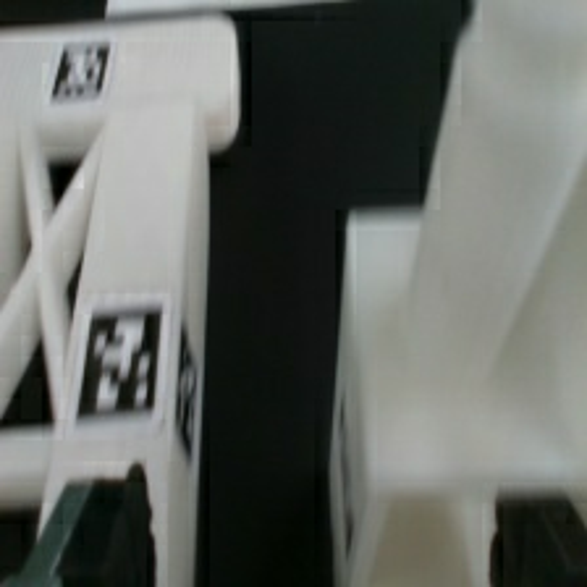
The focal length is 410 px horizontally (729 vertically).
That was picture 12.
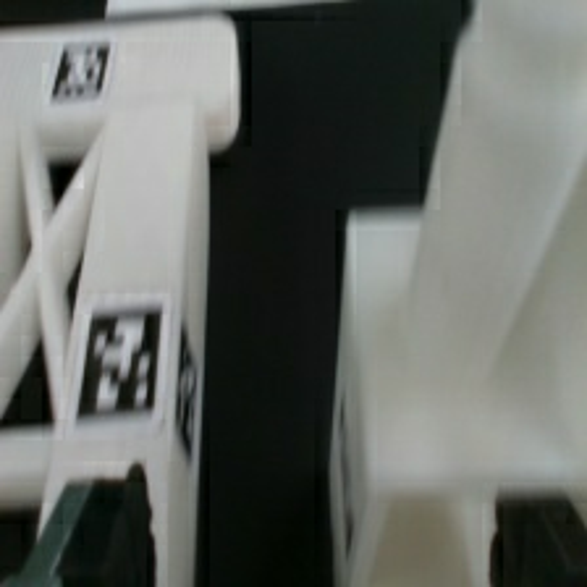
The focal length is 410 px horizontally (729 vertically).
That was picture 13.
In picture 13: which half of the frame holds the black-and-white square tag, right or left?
left

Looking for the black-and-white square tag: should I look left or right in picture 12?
left

